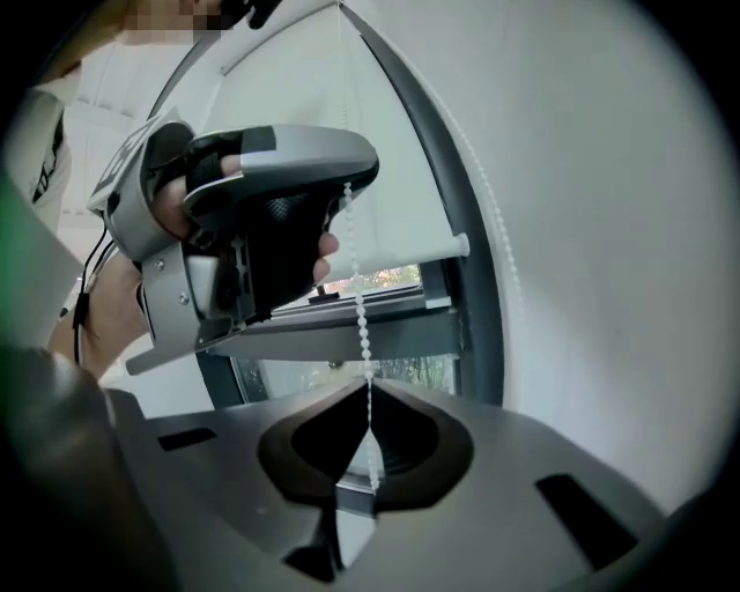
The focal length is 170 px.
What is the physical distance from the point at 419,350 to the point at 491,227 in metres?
0.187

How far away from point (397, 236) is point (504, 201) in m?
0.115

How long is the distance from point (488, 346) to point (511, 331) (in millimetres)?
33

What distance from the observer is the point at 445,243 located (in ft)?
0.593

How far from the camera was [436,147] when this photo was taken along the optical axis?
0.571 feet

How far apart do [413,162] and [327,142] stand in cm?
14.4

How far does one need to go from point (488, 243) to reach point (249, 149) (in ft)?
0.720

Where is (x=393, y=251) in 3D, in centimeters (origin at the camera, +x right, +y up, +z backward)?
(2.8, 4.7, -19.8)

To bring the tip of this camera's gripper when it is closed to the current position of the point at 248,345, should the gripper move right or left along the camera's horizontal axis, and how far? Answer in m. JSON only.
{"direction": "left", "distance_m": 0.287}

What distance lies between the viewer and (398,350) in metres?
0.254

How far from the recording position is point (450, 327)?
230 millimetres

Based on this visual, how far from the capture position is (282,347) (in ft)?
1.061

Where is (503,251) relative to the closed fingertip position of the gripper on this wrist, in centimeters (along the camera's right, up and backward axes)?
(13.2, 9.1, -3.2)

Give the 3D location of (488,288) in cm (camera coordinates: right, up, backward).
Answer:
(12.7, 0.4, -16.6)

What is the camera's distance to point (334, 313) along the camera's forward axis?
0.267m

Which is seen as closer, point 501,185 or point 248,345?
point 501,185

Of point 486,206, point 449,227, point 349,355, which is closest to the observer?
point 486,206

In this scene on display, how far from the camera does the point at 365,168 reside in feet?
0.339

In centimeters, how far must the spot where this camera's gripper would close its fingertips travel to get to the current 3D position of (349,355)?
18.4

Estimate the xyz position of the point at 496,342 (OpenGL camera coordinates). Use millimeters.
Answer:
(140, -56, -163)

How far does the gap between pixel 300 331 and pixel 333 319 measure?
3.39 inches

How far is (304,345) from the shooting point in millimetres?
305

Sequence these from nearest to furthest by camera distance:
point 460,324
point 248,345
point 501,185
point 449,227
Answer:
point 501,185 < point 449,227 < point 460,324 < point 248,345

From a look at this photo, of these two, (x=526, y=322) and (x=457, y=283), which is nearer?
(x=526, y=322)

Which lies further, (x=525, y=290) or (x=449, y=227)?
(x=449, y=227)

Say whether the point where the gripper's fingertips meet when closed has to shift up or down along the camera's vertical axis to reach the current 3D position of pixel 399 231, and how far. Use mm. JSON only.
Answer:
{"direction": "up", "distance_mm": 123}

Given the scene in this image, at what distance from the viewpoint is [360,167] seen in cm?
10.1
